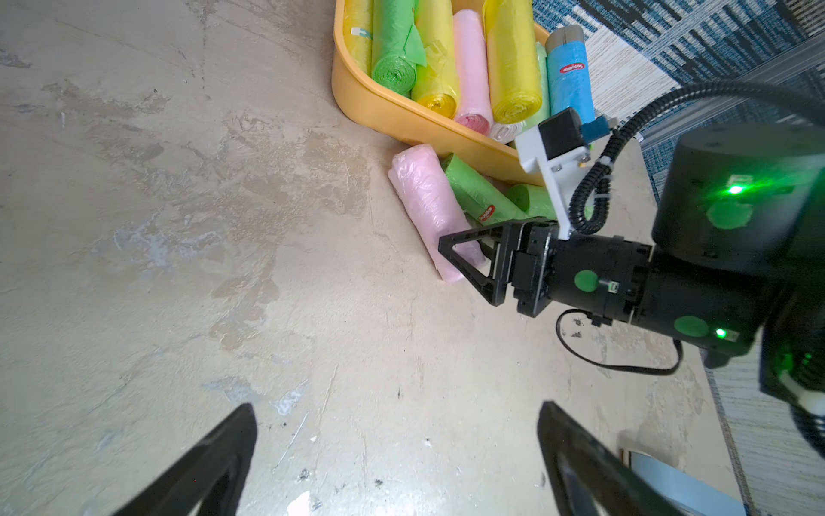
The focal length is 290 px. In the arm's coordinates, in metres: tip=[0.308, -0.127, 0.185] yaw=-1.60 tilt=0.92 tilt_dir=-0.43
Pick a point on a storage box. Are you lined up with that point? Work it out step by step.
Storage box: at (392, 121)
Spot straight below the gripper: (306, 383)
Offset right in the picture ≈ 0.052 m
Offset up in the picture ≈ 0.232 m
Picture right, in the arm's axes = (cos(yaw), sin(yaw)) = (cos(-1.60), sin(-1.60)) = (-0.029, -1.000)
Picture up, in the arm's axes = (-sin(yaw), cos(yaw)) = (1.000, -0.029)
Move = offset right × picture right + offset up × picture up = 0.052 × (-0.029, -1.000) + 0.232 × (1.000, -0.029) = (0.230, -0.059) m
Goal = tip + move = (0.308, -0.127) + (0.230, -0.059) = (0.538, -0.186) m
Length of the move = √(0.230² + (-0.059)²) = 0.237 m
Lined up (within 0.02 m)? 0.237 ≥ 0.02, so no
